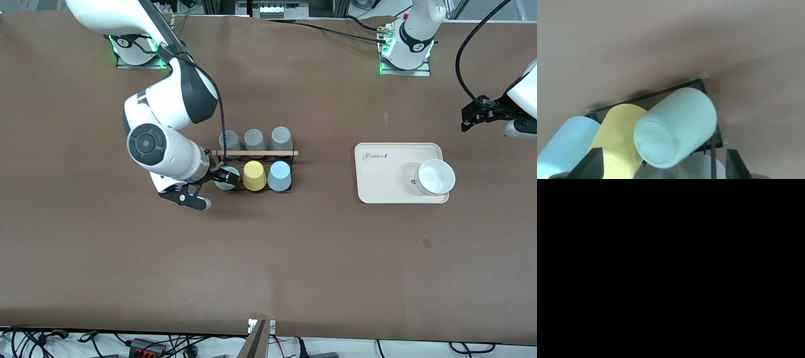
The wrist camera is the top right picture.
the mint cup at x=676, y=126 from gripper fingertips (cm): 4.1
